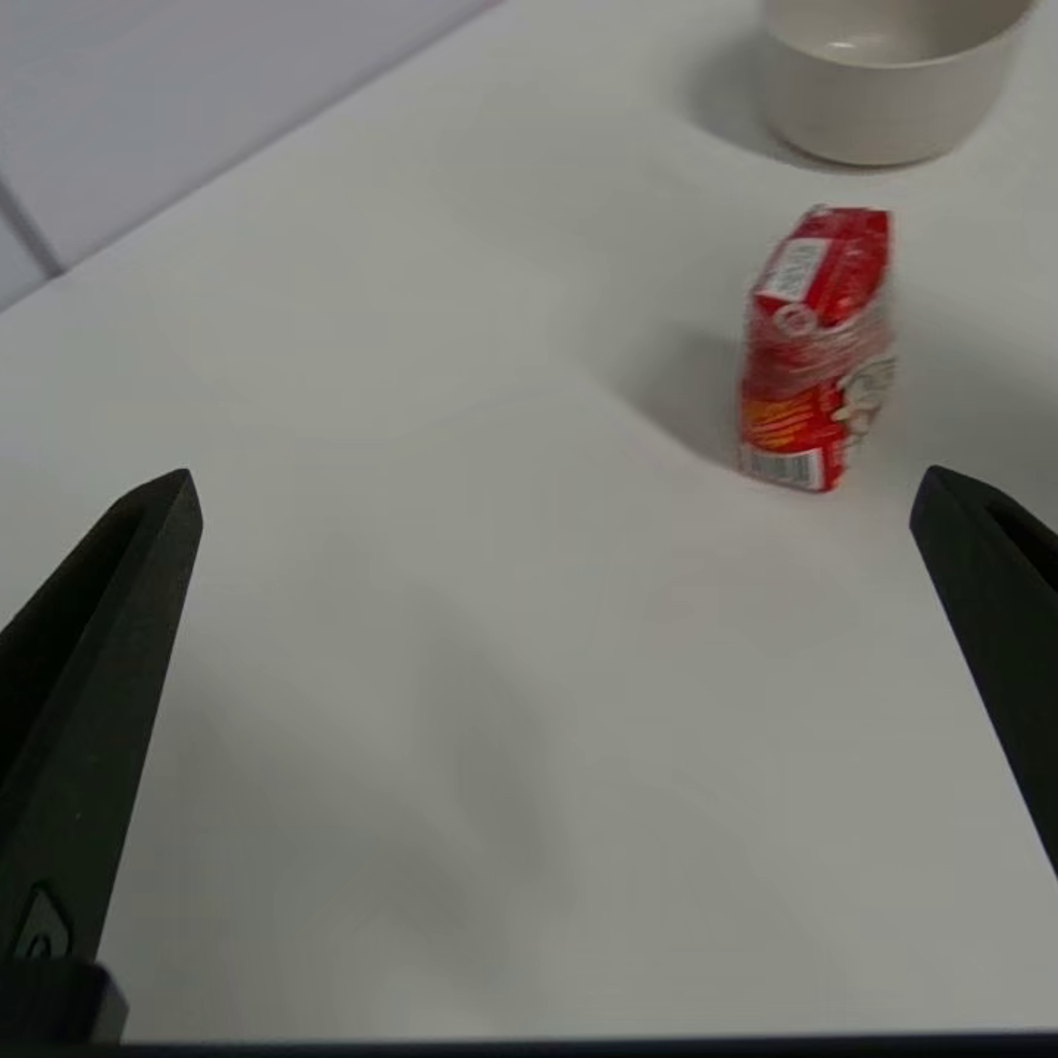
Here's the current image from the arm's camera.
- How long would the milk at (819, 350) be if I held it up to a ruler? No need to be exact.
- 9 cm
- Work out how far the bowl at (889, 75) is from the milk at (819, 350). No need to be exact.
- 17 cm
- Ranking the bowl at (889, 75) and the milk at (819, 350) by distance from the camera, which comes out farther?
- the bowl
